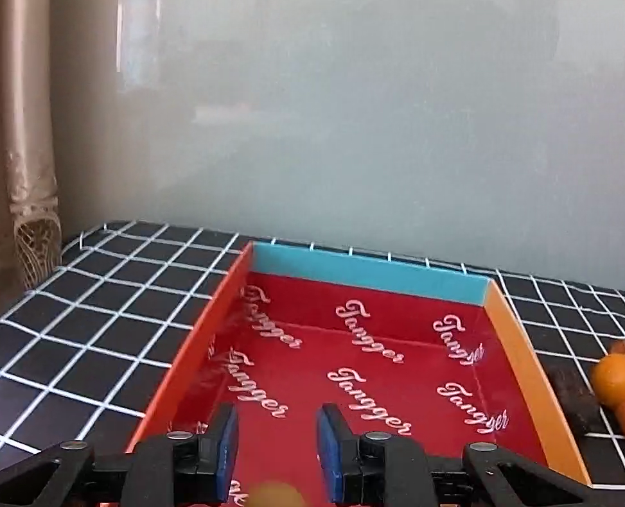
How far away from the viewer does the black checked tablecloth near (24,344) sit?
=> 27.2 centimetres
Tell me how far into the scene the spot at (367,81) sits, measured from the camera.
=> 47.2 centimetres
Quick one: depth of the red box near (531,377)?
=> 22.0 centimetres
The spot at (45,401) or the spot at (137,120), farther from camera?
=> The spot at (137,120)
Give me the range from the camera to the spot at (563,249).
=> 50.2 centimetres
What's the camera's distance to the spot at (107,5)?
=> 46.5 centimetres
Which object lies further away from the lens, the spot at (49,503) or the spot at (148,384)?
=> The spot at (148,384)
